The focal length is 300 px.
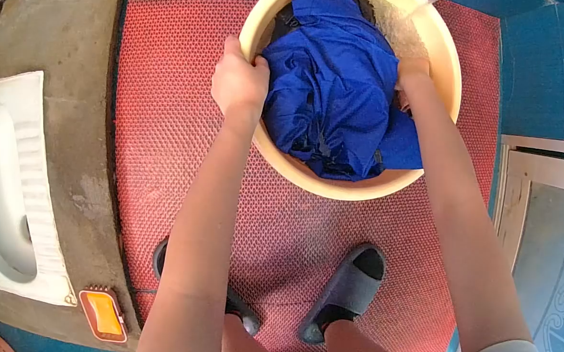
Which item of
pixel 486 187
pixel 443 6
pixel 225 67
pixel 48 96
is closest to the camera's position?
pixel 225 67

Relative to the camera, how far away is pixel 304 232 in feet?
1.869

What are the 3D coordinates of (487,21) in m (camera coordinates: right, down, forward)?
(0.494, -0.368, 0.510)

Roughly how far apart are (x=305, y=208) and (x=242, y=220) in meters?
0.120

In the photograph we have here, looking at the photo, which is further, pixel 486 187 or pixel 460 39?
pixel 486 187

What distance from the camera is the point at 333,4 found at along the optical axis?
37.3 centimetres

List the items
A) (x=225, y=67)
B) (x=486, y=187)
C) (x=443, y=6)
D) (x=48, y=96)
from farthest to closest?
1. (x=486, y=187)
2. (x=443, y=6)
3. (x=48, y=96)
4. (x=225, y=67)

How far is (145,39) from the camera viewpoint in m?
0.447

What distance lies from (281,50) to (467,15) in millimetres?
487

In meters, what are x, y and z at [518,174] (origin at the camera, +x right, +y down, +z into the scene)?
(0.578, 0.010, 0.552)

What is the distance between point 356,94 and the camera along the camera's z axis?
1.303 ft

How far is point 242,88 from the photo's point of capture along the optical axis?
340 mm

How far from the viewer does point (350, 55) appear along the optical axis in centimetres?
37.7

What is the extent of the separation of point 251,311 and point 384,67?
53.1 cm

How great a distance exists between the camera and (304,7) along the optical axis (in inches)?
14.70

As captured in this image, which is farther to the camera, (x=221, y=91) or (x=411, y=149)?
(x=411, y=149)

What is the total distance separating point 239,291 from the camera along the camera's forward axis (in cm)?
57.1

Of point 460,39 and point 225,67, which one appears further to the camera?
point 460,39

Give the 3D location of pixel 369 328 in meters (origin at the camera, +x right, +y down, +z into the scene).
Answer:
(0.212, 0.392, 0.652)

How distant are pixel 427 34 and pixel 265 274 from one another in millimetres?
550

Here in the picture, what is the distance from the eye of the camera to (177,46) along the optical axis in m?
0.462

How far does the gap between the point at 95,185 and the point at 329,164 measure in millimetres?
411

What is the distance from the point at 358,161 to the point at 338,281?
283 millimetres
